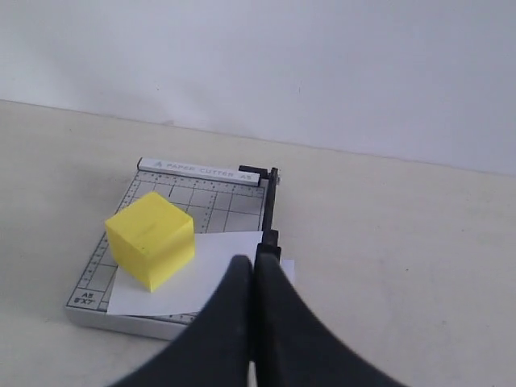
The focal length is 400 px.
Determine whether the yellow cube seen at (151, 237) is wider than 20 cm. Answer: No
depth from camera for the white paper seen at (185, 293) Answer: The distance between the lens and the white paper seen at (185, 293) is 39.9 cm.
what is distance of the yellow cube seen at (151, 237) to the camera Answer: The depth of the yellow cube seen at (151, 237) is 37.5 cm.
